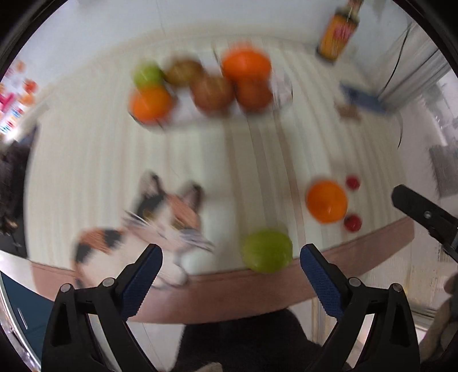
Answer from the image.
i need the depth for the counter @ column 86, row 172
Give it in inches.
around 9.1 in
Determine the physical width of the smooth green fruit @ column 267, row 250. Give it in inches.
around 2.4 in
Tell me the distance from the camera to the smooth green fruit @ column 267, row 250. Give it in inches.
around 7.2 in
